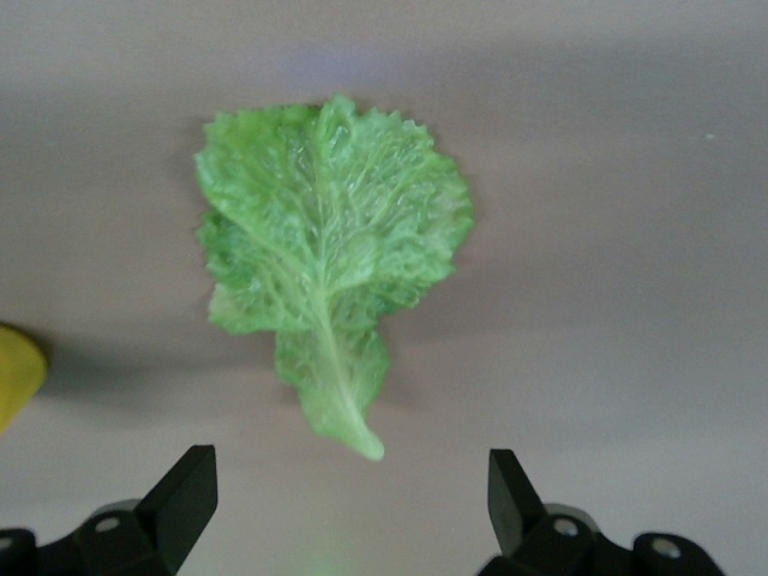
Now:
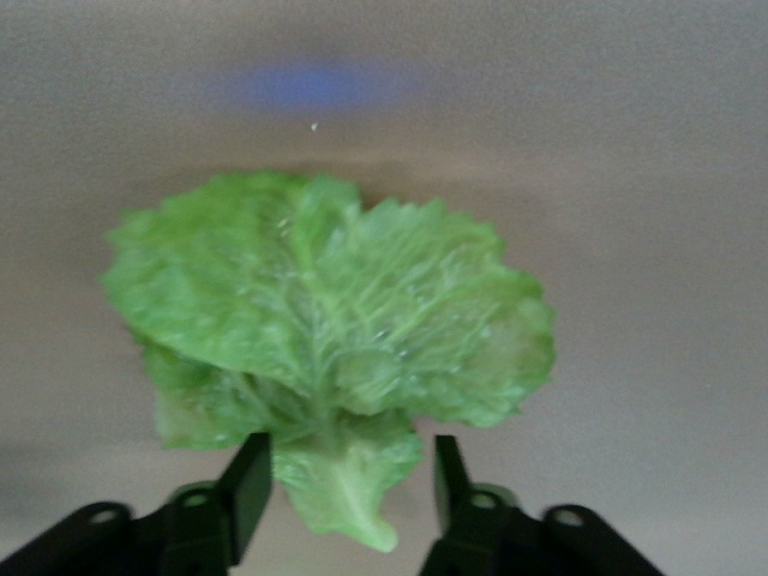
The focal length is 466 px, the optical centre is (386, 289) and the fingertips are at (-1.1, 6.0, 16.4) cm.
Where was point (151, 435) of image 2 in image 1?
[205, 318]
